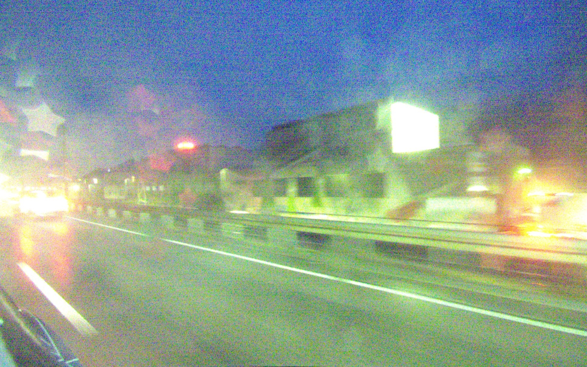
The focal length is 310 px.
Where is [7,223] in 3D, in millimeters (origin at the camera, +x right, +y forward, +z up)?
(-12811, 13873, -1805)

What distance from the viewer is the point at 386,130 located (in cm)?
3109

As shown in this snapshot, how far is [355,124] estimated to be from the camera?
33.7 m

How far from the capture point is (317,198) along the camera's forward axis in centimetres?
3821

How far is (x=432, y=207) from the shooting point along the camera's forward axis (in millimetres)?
27813

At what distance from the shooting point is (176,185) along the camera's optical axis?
69.7 metres

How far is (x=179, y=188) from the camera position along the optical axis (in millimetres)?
67899

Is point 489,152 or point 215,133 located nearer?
point 215,133

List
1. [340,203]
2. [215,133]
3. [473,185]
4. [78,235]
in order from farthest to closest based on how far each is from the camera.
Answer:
[340,203] > [473,185] > [78,235] > [215,133]

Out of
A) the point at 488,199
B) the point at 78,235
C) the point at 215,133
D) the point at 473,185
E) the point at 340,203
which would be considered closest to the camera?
the point at 215,133

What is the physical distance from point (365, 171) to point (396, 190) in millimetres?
4079

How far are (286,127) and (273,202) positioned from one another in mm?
10526

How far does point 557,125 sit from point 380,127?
14.1 metres

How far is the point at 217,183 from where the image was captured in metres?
56.2

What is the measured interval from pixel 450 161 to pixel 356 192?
10214 mm

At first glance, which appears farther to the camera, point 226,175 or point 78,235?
point 226,175

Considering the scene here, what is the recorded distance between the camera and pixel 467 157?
1013 inches

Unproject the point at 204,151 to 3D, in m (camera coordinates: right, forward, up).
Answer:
(-16.39, 59.47, 5.85)

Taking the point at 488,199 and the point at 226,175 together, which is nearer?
the point at 488,199

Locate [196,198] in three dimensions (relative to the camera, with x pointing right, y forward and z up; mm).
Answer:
(-16809, 55263, -2834)

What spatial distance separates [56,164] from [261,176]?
110 feet

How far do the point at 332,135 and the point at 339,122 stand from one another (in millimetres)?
1684

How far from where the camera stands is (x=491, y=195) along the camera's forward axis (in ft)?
98.5
